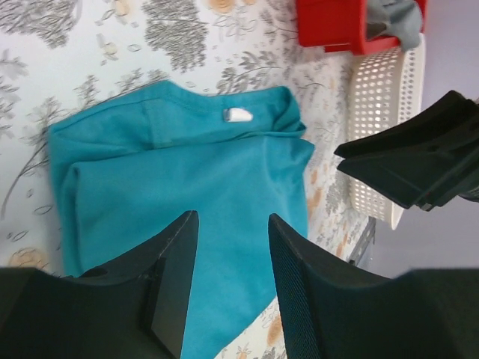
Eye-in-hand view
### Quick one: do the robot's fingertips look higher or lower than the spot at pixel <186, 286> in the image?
higher

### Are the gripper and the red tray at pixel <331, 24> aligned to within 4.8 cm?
no

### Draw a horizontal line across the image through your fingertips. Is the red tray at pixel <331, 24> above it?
yes

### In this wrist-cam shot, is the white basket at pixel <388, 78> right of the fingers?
yes

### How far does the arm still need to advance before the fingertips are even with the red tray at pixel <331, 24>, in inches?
9.6 in

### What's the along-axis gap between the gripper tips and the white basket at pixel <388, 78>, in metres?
0.334 m

